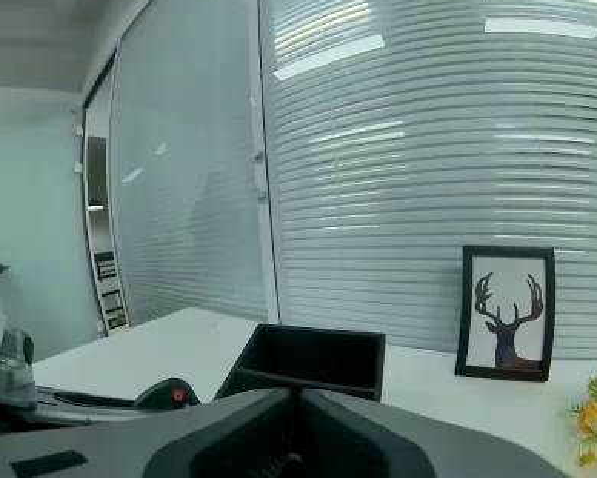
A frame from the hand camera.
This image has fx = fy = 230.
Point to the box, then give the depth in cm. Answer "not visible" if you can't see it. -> (310, 354), 21.8 centimeters
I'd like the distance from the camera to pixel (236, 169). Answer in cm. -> 60.5 centimeters.
